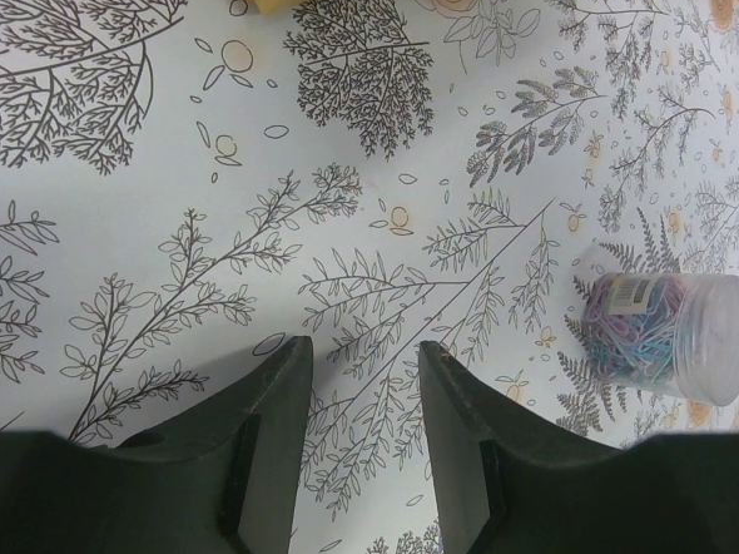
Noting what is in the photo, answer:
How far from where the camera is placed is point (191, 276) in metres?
0.133

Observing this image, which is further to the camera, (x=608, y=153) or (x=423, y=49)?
(x=608, y=153)

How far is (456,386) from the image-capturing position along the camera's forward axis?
0.102 meters

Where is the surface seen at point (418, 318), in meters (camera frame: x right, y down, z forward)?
(0.018, 0.015, 0.181)

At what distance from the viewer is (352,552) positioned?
16.6 cm

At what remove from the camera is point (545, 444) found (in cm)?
7.1

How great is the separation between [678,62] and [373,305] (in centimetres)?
26.6

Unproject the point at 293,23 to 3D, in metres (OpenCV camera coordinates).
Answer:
(-0.023, -0.077, 0.150)

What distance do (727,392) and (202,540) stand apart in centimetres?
24.3

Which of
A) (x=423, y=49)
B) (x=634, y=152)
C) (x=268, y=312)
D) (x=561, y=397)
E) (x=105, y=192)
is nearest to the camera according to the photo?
(x=105, y=192)

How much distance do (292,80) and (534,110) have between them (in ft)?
0.389

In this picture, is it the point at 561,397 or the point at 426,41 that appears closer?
the point at 426,41

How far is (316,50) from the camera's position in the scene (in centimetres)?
15.4

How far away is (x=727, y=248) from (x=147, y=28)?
15.28 inches

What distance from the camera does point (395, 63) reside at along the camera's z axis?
0.173 m

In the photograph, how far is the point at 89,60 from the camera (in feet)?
0.389

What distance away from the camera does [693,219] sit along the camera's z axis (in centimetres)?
31.6

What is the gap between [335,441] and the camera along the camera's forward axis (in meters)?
0.161

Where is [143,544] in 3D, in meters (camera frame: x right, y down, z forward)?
(-0.022, 0.026, 0.047)

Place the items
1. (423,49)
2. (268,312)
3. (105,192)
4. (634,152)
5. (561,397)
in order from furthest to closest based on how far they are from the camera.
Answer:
(634,152)
(561,397)
(423,49)
(268,312)
(105,192)

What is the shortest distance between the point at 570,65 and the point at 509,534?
23.1 centimetres

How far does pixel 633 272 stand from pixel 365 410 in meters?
0.188

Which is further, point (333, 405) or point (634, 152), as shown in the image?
point (634, 152)
